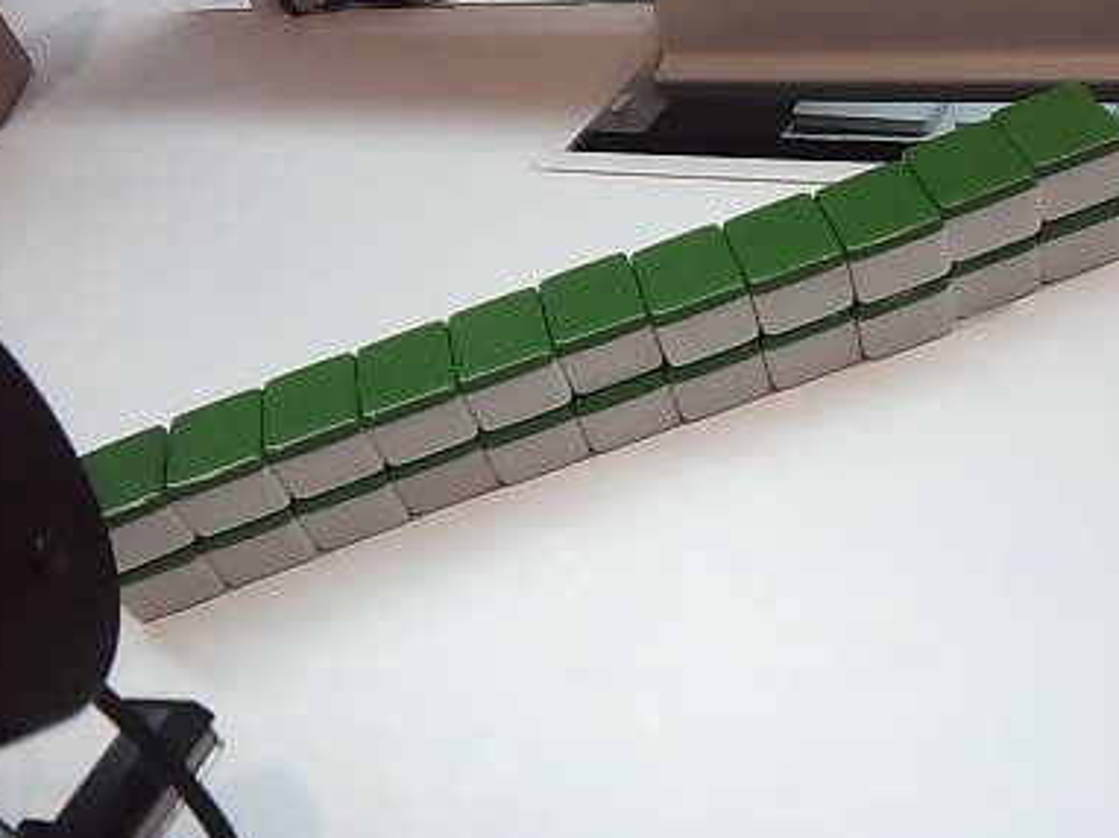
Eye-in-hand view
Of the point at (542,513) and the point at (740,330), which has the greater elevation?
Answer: It's the point at (740,330).
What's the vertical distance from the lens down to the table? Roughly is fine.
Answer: The camera is at 281 mm.
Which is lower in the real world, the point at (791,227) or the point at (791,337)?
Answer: The point at (791,337) is lower.
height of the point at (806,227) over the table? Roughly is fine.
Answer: Its height is 45 mm.
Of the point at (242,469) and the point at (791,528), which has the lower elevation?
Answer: It's the point at (791,528).
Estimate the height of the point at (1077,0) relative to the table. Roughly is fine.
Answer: Its height is 20 mm.
